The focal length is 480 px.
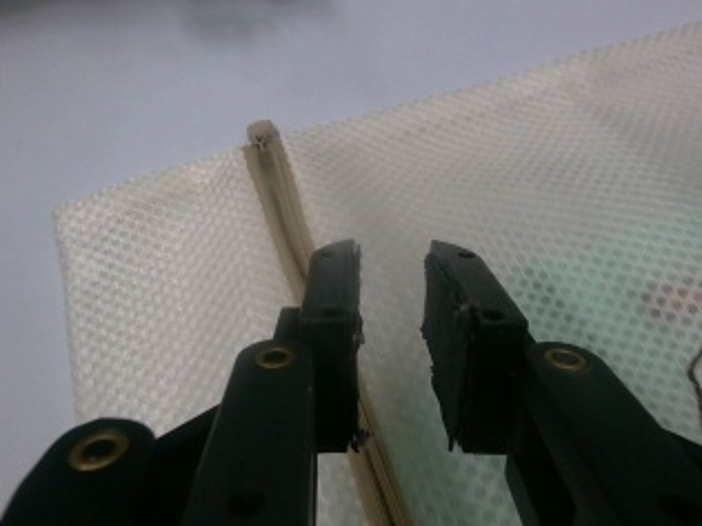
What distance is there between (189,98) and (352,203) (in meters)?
0.09

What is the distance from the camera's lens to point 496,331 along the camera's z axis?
72 millimetres

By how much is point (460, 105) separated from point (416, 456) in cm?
14.4

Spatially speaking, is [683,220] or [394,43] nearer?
[683,220]

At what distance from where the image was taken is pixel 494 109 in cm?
20.5

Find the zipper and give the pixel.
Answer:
(278, 196)

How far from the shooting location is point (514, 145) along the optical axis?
0.634 ft

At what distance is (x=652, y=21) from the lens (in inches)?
9.02

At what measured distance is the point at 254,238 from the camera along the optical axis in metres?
0.17

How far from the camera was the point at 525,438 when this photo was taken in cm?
6.9

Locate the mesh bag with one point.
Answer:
(563, 163)

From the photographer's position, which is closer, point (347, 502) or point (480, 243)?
point (347, 502)

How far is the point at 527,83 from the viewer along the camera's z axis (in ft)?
0.70

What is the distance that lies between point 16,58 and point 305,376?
0.25 meters

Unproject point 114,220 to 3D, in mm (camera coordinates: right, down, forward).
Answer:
(-91, -16, 183)

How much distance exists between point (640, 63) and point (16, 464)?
0.933ft

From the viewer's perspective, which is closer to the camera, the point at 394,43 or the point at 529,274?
the point at 529,274

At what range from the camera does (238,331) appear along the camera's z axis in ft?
0.51

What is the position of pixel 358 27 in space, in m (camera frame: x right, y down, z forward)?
(0.004, -0.113, 0.230)
